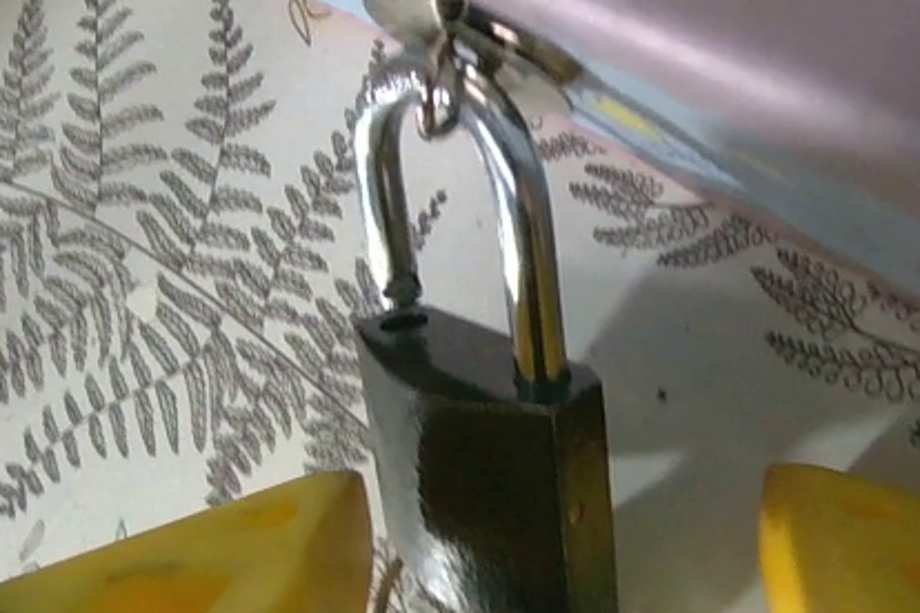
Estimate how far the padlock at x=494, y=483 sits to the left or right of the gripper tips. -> Seen from the wrist camera, the padlock at x=494, y=483 is offset from the fingertips by 0.7 cm to the left.
